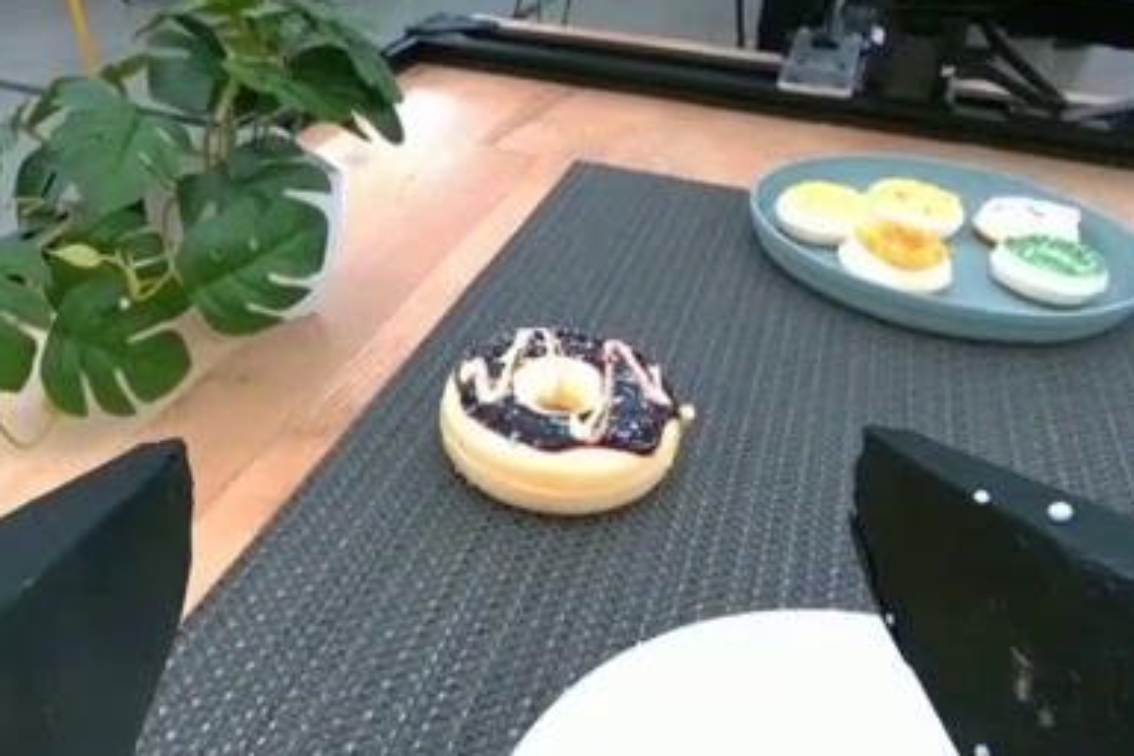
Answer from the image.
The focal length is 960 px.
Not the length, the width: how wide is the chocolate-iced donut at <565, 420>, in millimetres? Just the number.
81
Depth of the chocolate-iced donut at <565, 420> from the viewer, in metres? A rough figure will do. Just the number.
0.32
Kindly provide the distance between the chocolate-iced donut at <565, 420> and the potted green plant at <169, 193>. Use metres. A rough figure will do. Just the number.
0.16
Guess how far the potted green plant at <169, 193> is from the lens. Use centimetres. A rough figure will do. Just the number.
35
